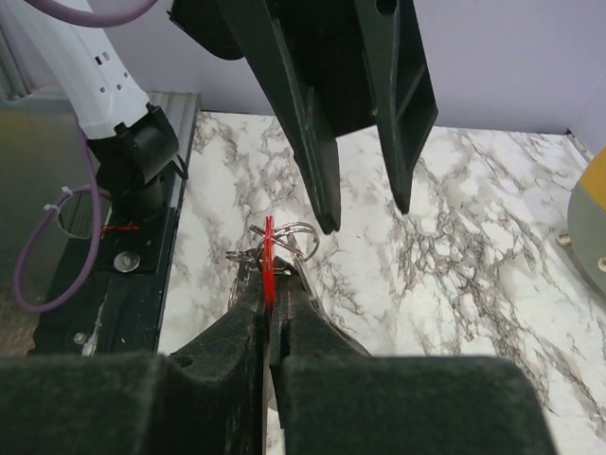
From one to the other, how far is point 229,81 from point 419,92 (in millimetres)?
593

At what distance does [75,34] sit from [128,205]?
0.633 feet

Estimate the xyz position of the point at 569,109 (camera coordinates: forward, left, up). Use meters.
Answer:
(0.817, -0.528, 0.234)

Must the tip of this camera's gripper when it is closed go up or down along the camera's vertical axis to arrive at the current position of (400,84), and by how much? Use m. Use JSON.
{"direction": "up", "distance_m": 0.081}

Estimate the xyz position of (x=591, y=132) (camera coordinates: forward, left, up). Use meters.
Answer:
(0.792, -0.553, 0.183)

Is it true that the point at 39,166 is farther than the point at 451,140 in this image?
No

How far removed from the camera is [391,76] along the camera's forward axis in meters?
0.158

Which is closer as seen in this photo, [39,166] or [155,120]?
[155,120]

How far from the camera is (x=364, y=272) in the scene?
20.65 inches

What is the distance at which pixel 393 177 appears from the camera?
0.157 meters

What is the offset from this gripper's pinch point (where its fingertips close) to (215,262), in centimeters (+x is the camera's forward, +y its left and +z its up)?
(35.9, 9.9, -2.4)

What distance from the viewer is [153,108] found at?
1.466 feet

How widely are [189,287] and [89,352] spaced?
12.2cm

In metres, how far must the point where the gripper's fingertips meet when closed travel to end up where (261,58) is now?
0.094

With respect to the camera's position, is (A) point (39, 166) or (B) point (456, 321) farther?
(A) point (39, 166)

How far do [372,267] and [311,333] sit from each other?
45.1cm

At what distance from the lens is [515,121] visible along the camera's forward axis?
2.723ft

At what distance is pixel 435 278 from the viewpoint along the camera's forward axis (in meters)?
0.533

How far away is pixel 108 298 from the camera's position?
0.453 metres

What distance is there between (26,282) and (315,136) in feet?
1.433

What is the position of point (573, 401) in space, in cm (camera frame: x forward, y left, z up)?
(44.4, -29.3, -18.8)

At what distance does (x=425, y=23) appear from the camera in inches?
26.47

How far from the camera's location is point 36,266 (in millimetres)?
466

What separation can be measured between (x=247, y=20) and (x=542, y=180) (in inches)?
26.72

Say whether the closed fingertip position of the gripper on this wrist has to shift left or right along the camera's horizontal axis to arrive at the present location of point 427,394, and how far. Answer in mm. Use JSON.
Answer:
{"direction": "right", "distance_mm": 19}

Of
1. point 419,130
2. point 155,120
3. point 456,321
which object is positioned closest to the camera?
point 419,130

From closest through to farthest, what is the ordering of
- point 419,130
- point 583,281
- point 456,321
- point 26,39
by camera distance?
point 419,130, point 456,321, point 583,281, point 26,39
